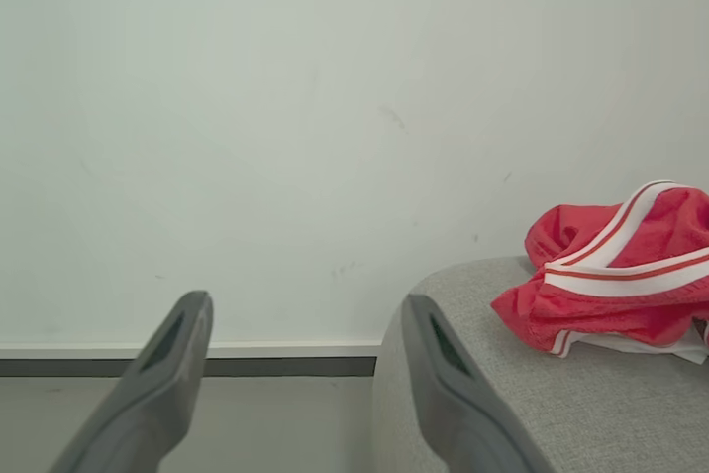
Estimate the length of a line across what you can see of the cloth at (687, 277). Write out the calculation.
Actual size ≈ 10.3 cm
Edges: (678, 352), (699, 190)
Size in pixels = sqrt((699 - 678)^2 + (352 - 190)^2) = 163 px
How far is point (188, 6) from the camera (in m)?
0.580
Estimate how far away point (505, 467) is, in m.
0.067
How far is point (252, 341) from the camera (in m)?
0.814
